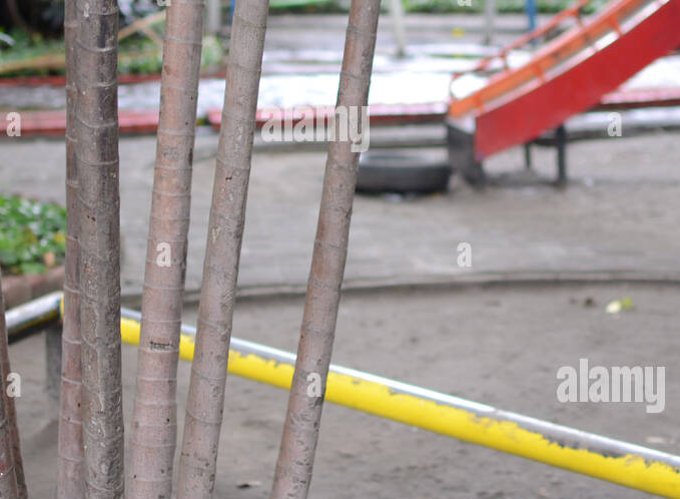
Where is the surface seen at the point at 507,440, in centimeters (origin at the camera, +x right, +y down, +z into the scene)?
(36, 40, 281)

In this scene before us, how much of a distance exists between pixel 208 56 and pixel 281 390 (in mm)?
7831

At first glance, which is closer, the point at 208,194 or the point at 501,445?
the point at 501,445

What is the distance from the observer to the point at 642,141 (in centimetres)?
897

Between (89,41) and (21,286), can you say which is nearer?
(89,41)

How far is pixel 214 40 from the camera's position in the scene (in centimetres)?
1253

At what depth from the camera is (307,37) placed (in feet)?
48.2

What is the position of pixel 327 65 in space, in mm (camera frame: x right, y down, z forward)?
(-115, -1757, 12387)

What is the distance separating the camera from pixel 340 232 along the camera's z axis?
1775 mm

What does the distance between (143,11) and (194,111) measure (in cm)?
1178

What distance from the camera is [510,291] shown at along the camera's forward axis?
5460mm

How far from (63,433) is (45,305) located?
1722 millimetres

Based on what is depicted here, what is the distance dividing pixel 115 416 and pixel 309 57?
11.3m

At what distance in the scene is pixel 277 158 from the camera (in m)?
8.34

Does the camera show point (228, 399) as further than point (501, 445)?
Yes

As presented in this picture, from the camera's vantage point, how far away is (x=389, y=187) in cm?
719

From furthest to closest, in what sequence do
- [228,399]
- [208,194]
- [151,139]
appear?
[151,139] → [208,194] → [228,399]

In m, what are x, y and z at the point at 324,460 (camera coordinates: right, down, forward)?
(-0.04, 0.60, 3.77)

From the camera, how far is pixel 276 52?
13293mm

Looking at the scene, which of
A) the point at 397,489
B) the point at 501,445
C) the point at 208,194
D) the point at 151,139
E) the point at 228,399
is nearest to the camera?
the point at 501,445

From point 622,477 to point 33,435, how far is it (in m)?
1.93

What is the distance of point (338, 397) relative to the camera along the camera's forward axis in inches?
120

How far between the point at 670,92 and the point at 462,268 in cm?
528
